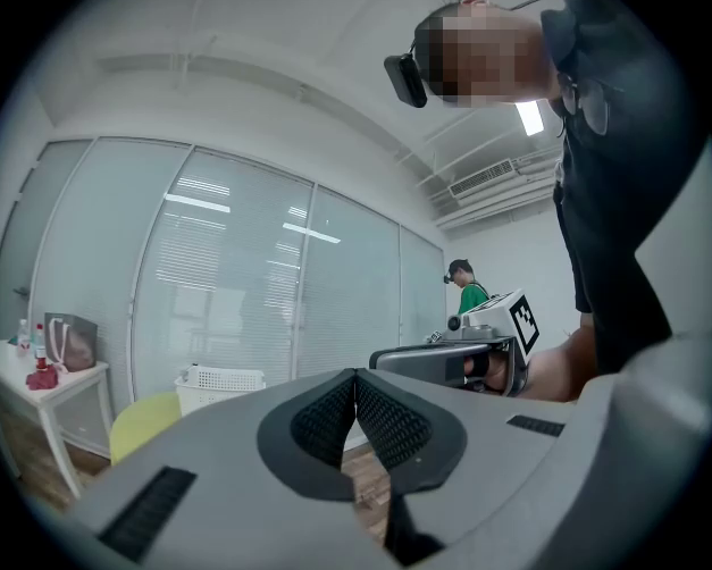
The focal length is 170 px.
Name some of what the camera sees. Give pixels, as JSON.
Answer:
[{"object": "white side table", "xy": [56, 395]}, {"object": "white slatted basket", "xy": [222, 386]}]

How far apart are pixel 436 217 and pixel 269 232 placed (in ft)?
8.226

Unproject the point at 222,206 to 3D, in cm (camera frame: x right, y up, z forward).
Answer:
(-92.7, 54.9, 94.2)

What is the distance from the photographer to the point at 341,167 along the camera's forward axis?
5.086 feet

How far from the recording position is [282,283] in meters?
1.153

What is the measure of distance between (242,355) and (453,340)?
1210 mm

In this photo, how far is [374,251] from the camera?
1.667m

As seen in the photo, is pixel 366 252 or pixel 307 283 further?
pixel 366 252

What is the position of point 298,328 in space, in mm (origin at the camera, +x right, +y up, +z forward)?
(-410, -311, 1157)

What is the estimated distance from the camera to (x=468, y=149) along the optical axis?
1684 millimetres

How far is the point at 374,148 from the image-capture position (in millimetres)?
1905

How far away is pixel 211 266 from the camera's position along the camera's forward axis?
89.1 cm

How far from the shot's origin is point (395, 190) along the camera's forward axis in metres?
2.005

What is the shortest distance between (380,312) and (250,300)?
3.684 ft

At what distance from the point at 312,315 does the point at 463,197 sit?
240.2 cm

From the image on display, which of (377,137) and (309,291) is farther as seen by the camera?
(377,137)

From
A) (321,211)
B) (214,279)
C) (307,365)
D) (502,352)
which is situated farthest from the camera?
(321,211)

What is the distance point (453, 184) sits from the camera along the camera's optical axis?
1889 millimetres
